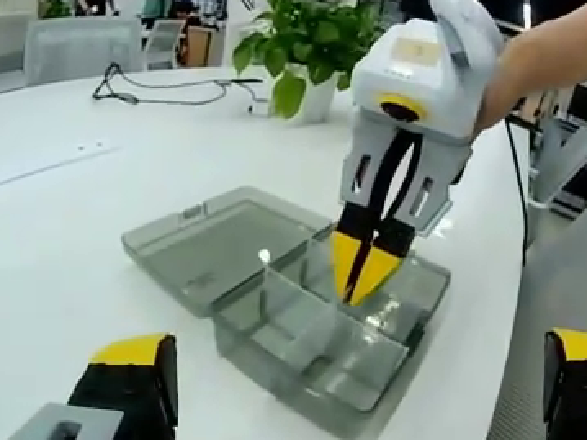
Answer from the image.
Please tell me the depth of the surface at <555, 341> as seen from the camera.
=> About 8.3 centimetres from the camera.
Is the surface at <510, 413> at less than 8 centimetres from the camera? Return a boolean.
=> False
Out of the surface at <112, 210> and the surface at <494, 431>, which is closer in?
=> That would be the surface at <494, 431>.
